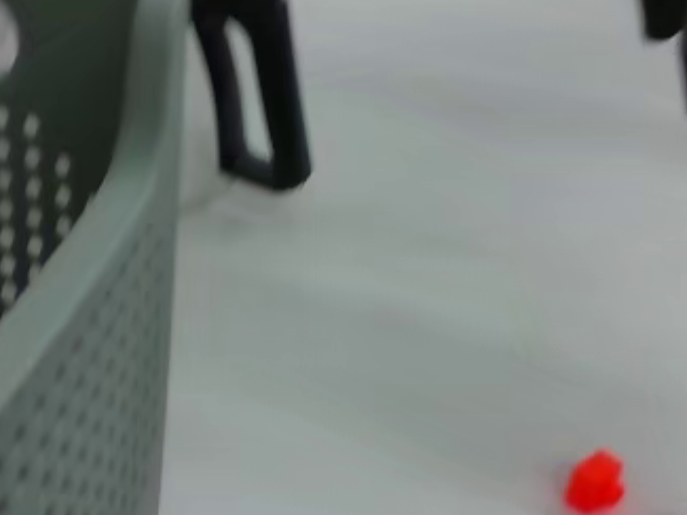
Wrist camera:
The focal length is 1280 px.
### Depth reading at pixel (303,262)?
53.9 cm

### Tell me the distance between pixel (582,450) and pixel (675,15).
15.7 cm

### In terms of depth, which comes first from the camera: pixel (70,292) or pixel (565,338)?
pixel (70,292)

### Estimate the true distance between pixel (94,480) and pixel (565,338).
26.3 cm

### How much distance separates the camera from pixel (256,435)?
43.8 cm

